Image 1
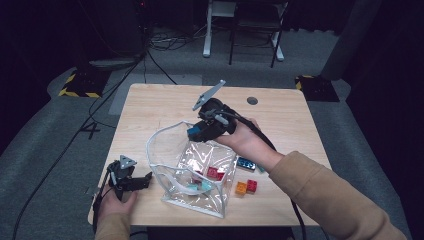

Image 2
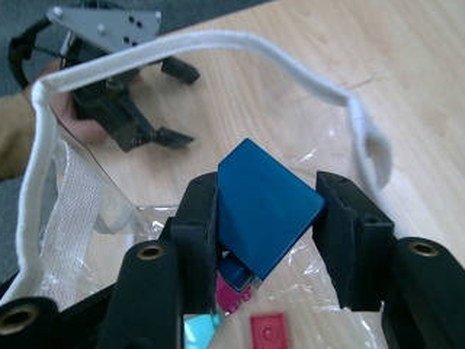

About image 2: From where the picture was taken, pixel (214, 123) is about 36.0 cm away.
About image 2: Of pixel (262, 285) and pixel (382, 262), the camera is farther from pixel (262, 285).
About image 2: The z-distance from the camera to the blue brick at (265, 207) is 8.7 cm.
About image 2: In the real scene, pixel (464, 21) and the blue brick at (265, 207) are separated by 45.6 cm, point to point.
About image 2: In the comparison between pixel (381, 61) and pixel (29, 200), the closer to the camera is pixel (29, 200).
